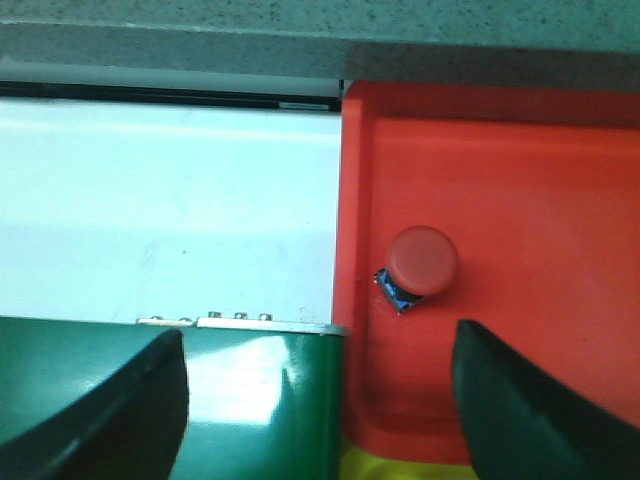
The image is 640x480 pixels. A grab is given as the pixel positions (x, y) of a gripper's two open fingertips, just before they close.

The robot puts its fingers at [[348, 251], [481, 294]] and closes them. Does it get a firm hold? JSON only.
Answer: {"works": true}

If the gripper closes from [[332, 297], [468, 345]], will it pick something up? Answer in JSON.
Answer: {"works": false, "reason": "slips"}

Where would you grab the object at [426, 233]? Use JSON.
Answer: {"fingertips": [[371, 243], [458, 302]]}

